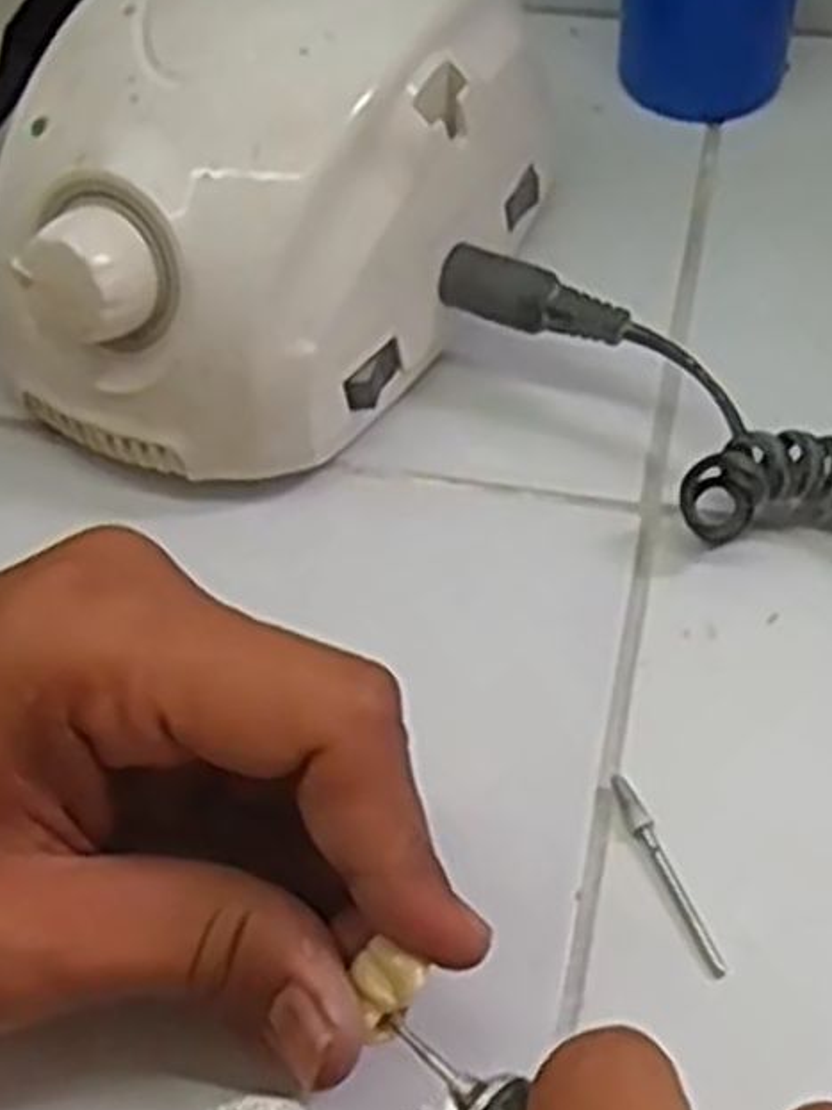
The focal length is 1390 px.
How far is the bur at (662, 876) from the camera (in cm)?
27.5
